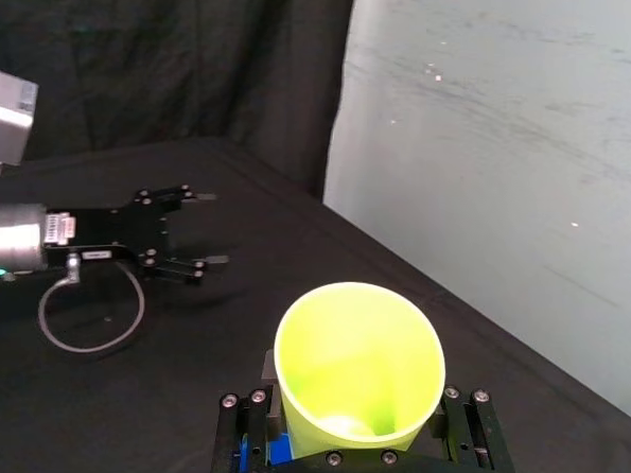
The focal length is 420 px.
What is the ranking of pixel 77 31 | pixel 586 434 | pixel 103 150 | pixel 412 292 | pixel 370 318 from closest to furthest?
pixel 370 318
pixel 586 434
pixel 412 292
pixel 77 31
pixel 103 150

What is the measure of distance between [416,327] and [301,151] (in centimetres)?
77.7

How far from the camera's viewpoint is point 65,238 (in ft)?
1.150

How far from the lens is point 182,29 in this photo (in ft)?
2.351

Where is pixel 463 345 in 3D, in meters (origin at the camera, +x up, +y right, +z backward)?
(-0.120, 0.164, -0.456)

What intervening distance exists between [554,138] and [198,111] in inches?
24.67

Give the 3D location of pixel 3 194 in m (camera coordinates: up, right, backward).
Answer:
(0.059, -0.442, -0.597)

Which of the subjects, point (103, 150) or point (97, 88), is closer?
point (97, 88)

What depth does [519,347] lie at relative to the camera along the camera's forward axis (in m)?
0.461

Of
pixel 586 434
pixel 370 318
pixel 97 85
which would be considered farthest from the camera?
pixel 97 85

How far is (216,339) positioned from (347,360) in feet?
0.897

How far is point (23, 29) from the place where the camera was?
60.9 centimetres

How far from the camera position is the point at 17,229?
0.330 m

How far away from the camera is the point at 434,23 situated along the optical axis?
2.401 feet

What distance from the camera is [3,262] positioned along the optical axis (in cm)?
33.0

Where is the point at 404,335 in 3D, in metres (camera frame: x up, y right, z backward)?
(-0.040, 0.036, -0.166)

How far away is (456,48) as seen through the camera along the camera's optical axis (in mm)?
712

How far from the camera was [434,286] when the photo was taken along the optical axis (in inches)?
20.99

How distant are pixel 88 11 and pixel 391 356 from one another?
28.13 inches

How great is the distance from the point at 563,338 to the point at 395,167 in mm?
455

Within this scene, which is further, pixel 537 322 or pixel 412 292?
pixel 537 322

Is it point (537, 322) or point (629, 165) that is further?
point (537, 322)

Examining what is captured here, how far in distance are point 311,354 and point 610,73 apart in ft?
1.996
